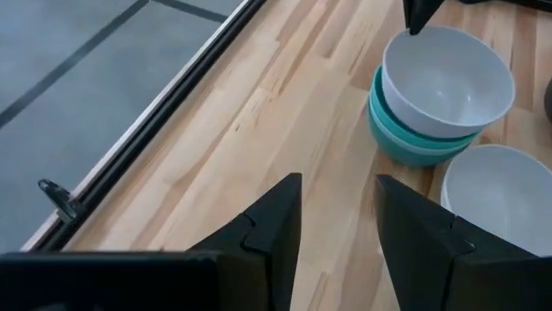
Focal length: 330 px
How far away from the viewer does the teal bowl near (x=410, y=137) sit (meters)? 0.387
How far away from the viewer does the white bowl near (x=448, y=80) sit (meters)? 0.429
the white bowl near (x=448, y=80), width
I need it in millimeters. 150
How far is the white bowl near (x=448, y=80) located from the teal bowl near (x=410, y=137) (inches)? 4.2
